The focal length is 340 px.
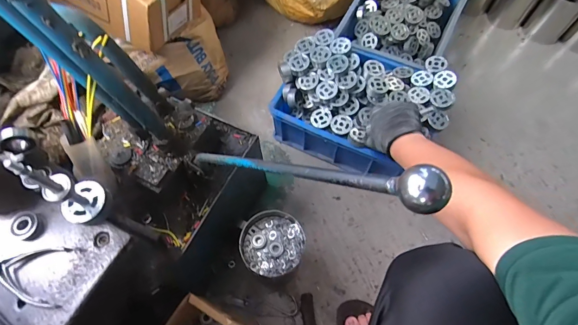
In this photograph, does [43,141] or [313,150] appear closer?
[43,141]

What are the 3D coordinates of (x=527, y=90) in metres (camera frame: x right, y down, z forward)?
(0.846, -0.257, 1.198)

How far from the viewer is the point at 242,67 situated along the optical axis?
1.127 m

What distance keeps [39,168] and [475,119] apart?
3.521 feet

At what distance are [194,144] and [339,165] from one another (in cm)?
46.8

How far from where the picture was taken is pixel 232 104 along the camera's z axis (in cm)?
106.7

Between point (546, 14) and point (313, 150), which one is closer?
point (313, 150)

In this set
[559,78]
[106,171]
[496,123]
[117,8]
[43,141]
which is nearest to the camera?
[106,171]

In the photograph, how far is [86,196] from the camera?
0.418m

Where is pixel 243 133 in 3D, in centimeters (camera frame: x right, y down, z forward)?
(-9.5, -6.1, 70.1)

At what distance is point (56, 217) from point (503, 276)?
51.3 centimetres

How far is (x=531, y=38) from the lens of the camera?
1165 millimetres

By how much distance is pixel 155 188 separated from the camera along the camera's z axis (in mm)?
544

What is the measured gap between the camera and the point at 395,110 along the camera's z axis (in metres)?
0.661

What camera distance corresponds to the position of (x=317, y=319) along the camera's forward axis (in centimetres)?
78.3

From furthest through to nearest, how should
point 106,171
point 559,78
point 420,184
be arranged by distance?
1. point 559,78
2. point 106,171
3. point 420,184

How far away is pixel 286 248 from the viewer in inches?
26.28

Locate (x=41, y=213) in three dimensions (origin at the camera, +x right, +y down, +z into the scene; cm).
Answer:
(-32.1, 6.6, 43.2)

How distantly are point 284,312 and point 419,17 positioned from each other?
882 millimetres

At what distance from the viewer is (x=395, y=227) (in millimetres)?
878

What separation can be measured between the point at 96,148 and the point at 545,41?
4.550ft

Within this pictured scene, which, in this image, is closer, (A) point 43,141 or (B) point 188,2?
(A) point 43,141

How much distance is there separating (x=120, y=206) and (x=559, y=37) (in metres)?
1.413
